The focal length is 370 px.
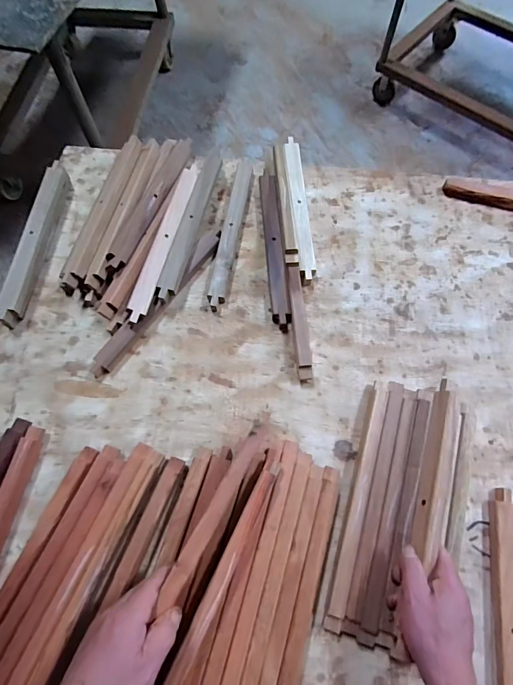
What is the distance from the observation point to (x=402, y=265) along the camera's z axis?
2.108ft

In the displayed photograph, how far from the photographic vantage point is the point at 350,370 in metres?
0.57

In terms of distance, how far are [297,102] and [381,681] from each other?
7.069 ft

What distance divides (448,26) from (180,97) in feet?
4.66

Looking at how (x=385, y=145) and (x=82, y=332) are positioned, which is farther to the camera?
(x=385, y=145)

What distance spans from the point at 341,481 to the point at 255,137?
1.73 metres

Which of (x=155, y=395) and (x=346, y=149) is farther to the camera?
(x=346, y=149)

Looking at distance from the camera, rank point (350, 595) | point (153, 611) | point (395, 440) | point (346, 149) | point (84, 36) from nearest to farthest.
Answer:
1. point (153, 611)
2. point (350, 595)
3. point (395, 440)
4. point (346, 149)
5. point (84, 36)

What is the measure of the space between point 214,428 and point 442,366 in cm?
35.9

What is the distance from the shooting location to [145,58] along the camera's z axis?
183.2cm

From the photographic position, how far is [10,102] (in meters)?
1.79

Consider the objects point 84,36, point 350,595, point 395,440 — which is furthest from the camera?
point 84,36

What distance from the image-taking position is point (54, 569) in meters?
0.45

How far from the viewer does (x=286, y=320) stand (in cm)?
59.2

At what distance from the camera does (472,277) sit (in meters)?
0.63

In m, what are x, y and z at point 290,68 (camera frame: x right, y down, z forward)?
(0.186, -1.478, 2.018)

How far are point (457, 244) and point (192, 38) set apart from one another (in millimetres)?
2162

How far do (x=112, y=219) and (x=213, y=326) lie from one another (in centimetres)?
25.3

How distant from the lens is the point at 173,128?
6.014 ft

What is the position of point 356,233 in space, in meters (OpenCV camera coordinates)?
(0.179, -0.194, 0.668)

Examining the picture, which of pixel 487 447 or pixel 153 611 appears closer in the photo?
pixel 153 611

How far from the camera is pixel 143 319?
58.6cm

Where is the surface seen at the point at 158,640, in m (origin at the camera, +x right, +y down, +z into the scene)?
(-0.092, 0.280, 0.352)
